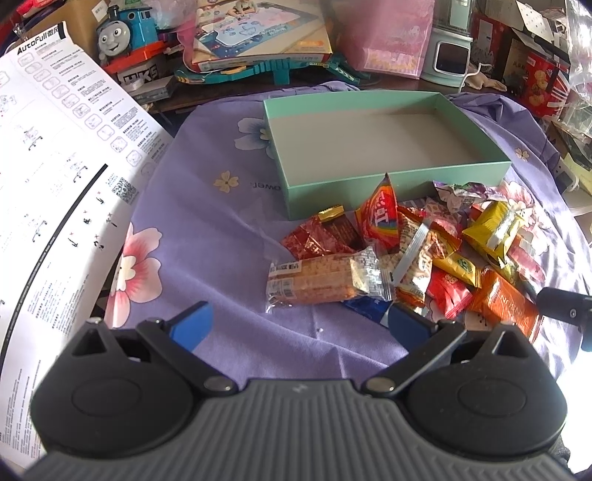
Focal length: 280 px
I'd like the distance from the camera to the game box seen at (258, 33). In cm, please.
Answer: 49.6
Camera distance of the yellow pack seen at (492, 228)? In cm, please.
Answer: 28.1
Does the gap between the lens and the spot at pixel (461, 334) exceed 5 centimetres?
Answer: Yes.
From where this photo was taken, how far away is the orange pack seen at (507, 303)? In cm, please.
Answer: 24.7
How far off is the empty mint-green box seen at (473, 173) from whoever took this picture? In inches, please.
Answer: 13.7
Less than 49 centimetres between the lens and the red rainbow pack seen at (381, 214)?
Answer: Yes.
